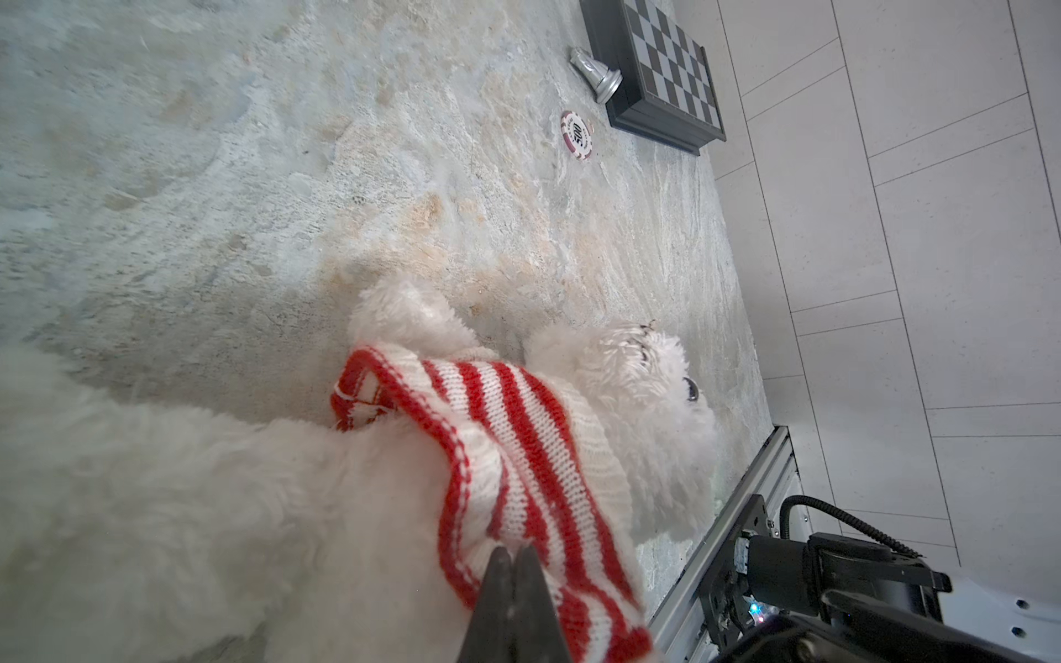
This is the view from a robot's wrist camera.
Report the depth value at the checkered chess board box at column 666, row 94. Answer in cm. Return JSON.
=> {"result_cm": 40.0}
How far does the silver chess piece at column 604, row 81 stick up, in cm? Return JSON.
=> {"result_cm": 2.6}
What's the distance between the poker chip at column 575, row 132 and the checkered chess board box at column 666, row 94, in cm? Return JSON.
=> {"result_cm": 15.0}
